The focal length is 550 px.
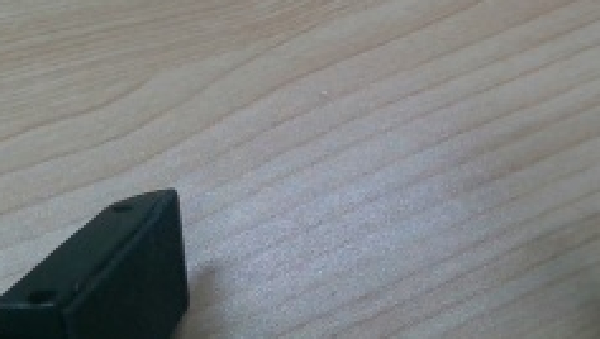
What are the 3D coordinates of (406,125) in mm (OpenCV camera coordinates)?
(24, -10, 121)

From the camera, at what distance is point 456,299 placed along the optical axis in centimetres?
10.1

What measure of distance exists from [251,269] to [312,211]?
0.017 meters

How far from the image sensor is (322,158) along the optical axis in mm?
118

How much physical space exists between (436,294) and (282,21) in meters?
0.076

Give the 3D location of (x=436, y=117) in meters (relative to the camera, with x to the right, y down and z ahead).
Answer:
(0.031, -0.012, 0.121)

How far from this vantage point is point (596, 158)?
113 mm

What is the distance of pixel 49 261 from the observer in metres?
0.072

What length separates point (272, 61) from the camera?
132mm

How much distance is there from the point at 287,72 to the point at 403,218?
4.5cm

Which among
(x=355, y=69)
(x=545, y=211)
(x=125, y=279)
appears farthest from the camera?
(x=355, y=69)

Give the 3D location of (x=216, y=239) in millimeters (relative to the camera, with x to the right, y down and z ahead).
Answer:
(-16, 14, 111)

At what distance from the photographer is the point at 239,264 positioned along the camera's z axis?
0.107 meters

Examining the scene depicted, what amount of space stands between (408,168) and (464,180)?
1.2cm

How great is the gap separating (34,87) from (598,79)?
0.428ft

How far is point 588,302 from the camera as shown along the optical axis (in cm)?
9.8

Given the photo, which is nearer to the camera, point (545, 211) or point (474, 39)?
point (545, 211)

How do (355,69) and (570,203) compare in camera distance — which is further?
(355,69)

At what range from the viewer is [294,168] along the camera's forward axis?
0.117m

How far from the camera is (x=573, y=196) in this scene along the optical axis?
10.9cm

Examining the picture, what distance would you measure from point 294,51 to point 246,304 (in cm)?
6.2

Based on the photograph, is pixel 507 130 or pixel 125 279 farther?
pixel 507 130

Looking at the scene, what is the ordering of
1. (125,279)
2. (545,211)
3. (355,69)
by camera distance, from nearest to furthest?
(125,279) → (545,211) → (355,69)
